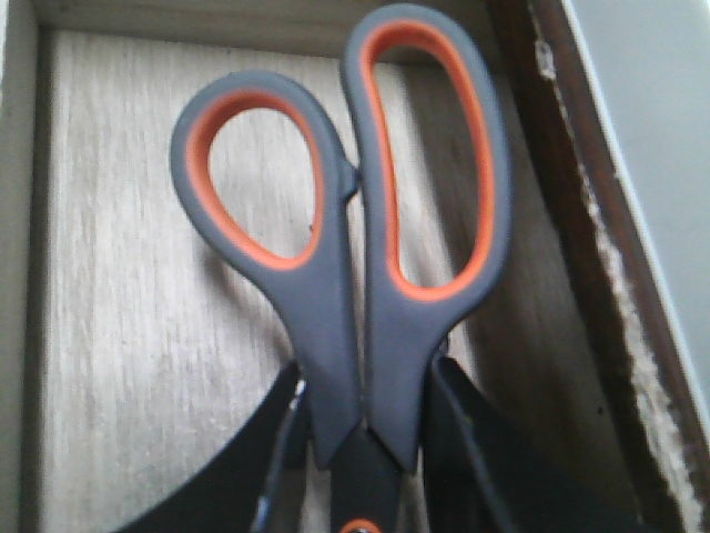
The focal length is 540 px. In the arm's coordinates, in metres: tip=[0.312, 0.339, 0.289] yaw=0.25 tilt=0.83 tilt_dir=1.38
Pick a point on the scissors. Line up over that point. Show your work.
Scissors: at (366, 424)
Spot straight below the gripper: (365, 403)
Error right in the picture ≈ -0.009 m
Error up in the picture ≈ -0.006 m
Picture right, in the arm's axes = (cos(yaw), sin(yaw)) = (cos(0.25), sin(0.25)) = (0.969, 0.247)
Picture up, in the arm's axes = (-sin(yaw), cos(yaw)) = (-0.247, 0.969)
Move = error right × picture right + error up × picture up = -0.009 × (0.969, 0.247) + (-0.006) × (-0.247, 0.969) = (-0.007, -0.008) m
Goal = tip + move = (0.312, 0.339) + (-0.007, -0.008) = (0.305, 0.331) m
Distance to move = √((-0.007)² + (-0.008)²) = 0.011 m
Lined up already (within 0.02 m)? 0.011 < 0.02, so yes
